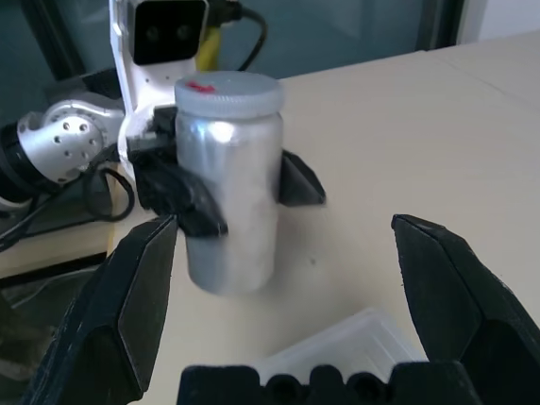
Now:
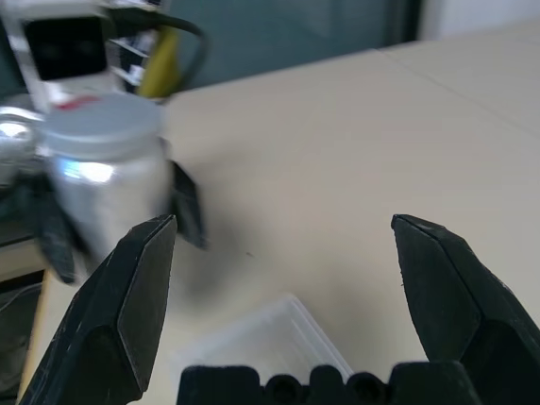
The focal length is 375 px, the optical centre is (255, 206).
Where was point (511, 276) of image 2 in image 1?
out of view
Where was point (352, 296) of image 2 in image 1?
hidden
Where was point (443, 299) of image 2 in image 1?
on the gripper
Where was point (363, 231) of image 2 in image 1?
hidden
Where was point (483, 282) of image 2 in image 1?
on the gripper
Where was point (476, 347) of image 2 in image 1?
on the gripper
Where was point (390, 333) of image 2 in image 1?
hidden
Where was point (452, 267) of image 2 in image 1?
on the gripper
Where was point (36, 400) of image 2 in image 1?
on the gripper
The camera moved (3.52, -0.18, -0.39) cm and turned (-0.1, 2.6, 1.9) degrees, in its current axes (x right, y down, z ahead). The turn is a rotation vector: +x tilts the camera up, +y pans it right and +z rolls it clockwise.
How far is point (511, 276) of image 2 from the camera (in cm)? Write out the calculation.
Match in image 1: out of view, so can't triangulate
Depth ≈ 29.6 cm
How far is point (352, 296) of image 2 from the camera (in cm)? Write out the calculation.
Match in image 1: hidden, so can't triangulate
Depth ≈ 30.3 cm
